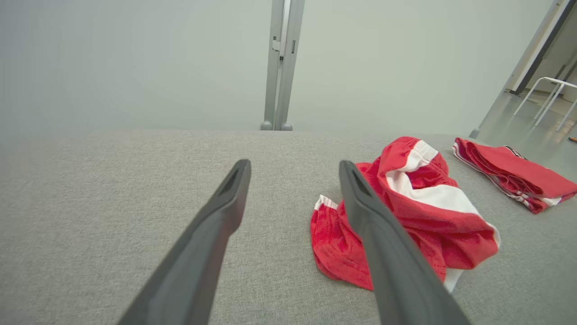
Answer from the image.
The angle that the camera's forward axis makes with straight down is 53 degrees.
